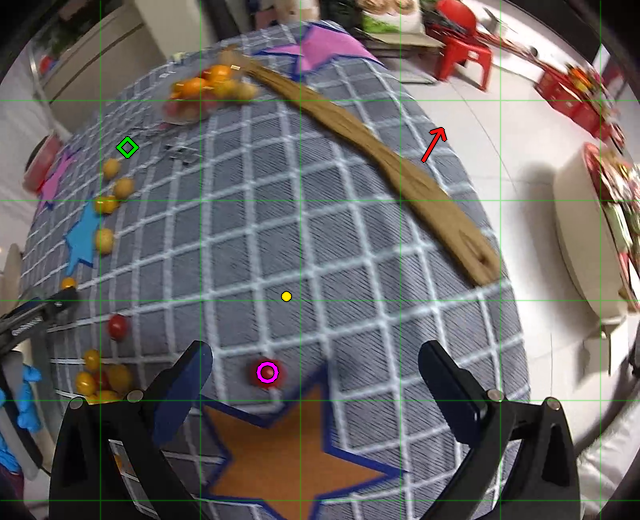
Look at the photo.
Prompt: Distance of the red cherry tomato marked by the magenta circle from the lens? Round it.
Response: 14 centimeters

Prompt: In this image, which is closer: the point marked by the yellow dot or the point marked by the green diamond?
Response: the point marked by the yellow dot

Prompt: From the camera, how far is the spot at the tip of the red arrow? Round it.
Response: 88 centimeters

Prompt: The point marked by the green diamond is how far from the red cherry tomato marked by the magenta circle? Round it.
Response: 35 centimeters

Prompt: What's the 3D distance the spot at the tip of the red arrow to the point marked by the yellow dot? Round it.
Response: 116 centimeters

